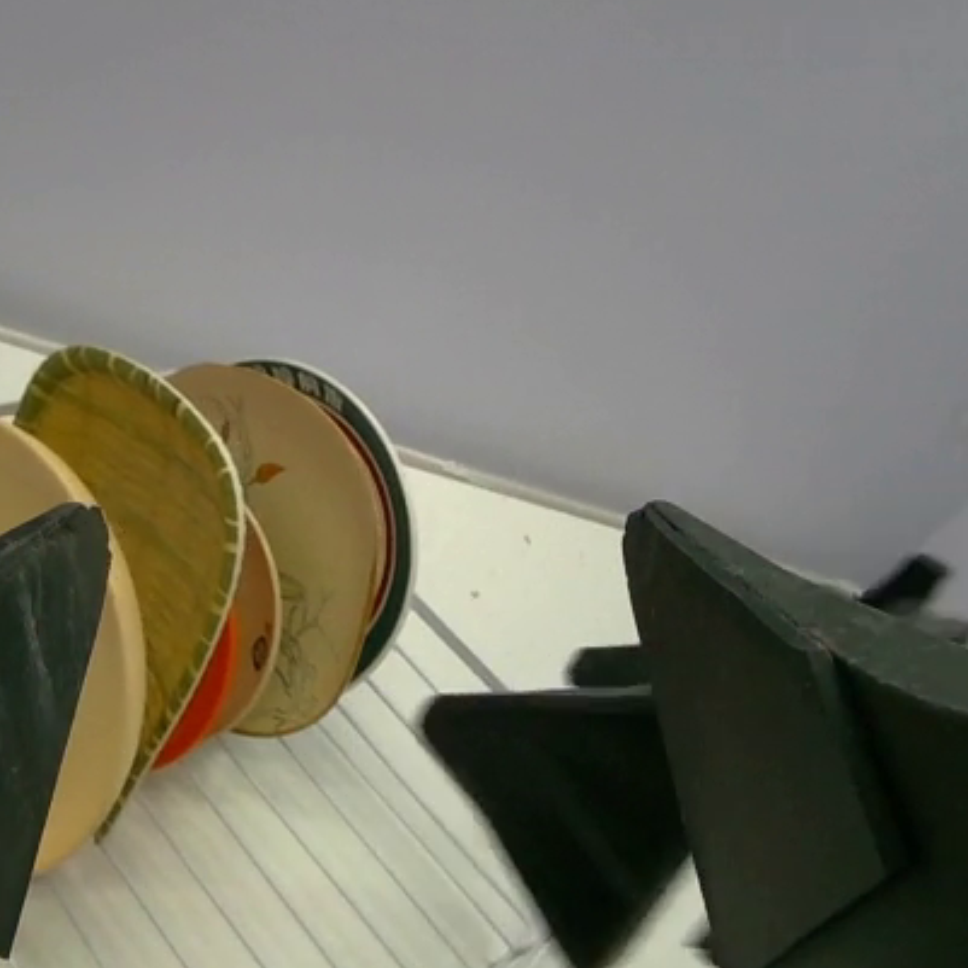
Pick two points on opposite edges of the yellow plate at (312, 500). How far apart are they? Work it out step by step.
Physical size ~ 17.4 cm
Opposite edges: (262, 375), (325, 709)
Apparent size = sqrt((325 - 262)**2 + (709 - 375)**2) = 340 px
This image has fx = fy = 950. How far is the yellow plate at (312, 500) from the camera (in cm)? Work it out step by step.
Depth = focal length * physical size / apparent size = 950 * 17.4 / 340 = 48.6 cm
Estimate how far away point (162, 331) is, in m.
0.790
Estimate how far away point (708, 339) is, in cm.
85.5
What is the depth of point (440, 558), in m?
0.772
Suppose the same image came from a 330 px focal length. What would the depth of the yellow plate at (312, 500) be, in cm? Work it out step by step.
Depth = focal length * physical size / apparent size = 330 * 17.4 / 340 = 16.9 cm
